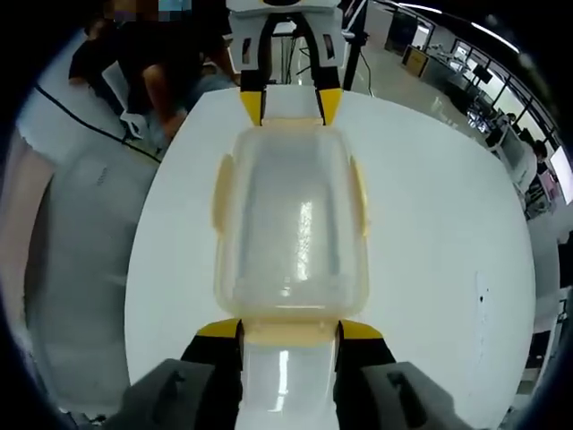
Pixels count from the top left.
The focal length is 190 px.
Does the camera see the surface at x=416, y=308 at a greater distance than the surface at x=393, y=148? No
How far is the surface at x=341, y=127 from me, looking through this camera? 30.2 centimetres.
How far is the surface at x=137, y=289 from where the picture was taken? Its depth is about 19.1 centimetres.
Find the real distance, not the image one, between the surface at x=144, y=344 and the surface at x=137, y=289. Just about 7.8 centimetres.
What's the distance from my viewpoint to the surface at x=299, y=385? About 16.0 centimetres.
